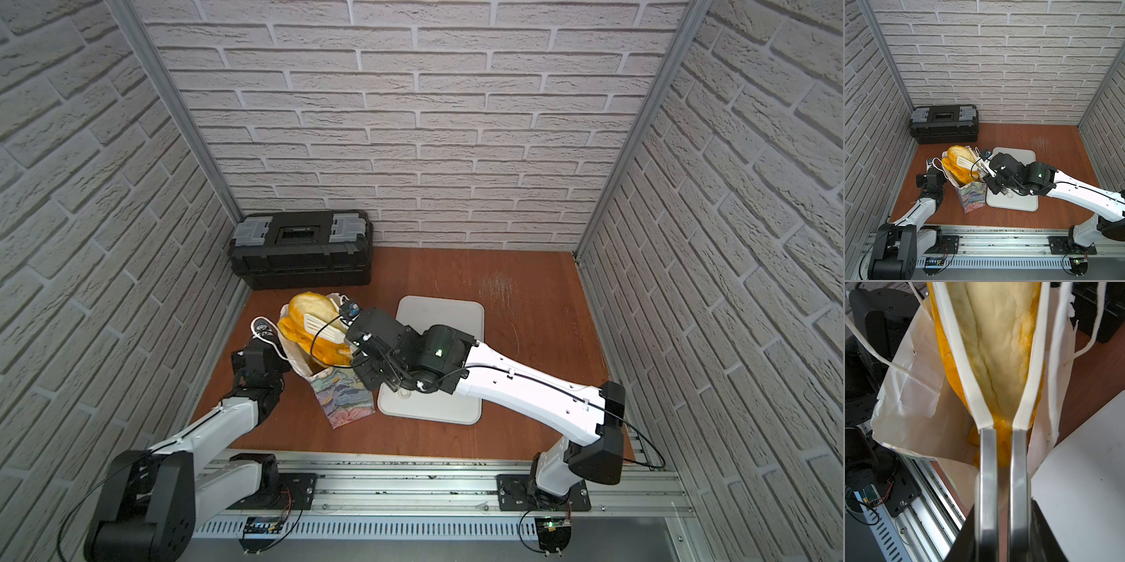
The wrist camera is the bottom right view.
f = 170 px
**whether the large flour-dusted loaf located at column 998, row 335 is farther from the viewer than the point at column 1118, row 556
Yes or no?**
no

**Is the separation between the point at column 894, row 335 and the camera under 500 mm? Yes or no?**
yes

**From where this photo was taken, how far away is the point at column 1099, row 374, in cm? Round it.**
38 cm

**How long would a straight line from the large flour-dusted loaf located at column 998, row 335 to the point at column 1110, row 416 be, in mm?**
385 mm

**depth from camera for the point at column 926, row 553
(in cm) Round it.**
35 cm

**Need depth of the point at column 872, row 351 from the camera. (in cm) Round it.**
18 cm

